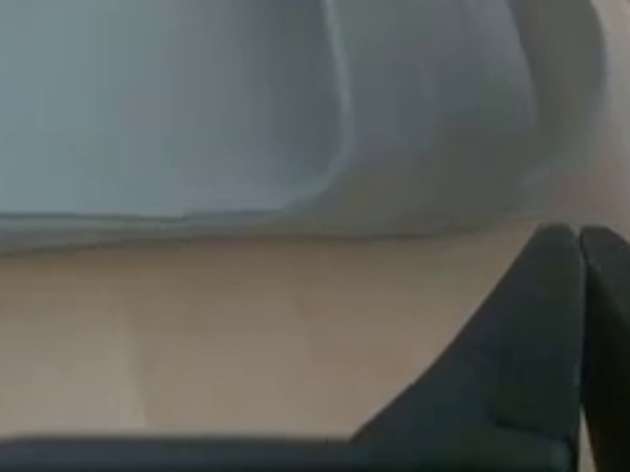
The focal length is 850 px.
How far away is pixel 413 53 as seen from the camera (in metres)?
0.221

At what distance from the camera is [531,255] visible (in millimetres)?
96

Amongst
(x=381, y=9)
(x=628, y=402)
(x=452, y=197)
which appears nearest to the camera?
(x=628, y=402)

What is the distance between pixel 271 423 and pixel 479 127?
0.095 metres

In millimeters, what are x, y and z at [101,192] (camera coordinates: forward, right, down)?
(220, -50, -11)

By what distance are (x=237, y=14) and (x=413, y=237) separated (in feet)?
0.276

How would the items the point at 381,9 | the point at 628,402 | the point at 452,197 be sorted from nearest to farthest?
the point at 628,402
the point at 381,9
the point at 452,197

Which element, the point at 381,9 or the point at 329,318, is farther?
the point at 329,318

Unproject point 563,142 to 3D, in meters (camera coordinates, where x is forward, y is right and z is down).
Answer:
(0.272, 0.082, -0.030)

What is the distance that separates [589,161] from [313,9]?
0.402 feet

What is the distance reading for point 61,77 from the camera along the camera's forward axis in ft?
0.745

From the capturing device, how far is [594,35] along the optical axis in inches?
11.83

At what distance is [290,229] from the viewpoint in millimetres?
241

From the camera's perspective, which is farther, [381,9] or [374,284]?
[374,284]

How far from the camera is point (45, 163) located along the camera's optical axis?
219 millimetres

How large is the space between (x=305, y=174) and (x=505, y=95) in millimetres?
61

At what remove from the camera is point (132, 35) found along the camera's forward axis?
0.775 ft

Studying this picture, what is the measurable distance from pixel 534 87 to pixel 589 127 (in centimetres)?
2.8

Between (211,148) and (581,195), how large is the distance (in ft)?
0.457

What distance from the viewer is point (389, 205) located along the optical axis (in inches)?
9.20

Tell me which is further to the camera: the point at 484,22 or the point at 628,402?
the point at 484,22

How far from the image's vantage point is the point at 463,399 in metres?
0.066

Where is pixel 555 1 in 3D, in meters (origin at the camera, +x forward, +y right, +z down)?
(0.297, 0.087, -0.086)
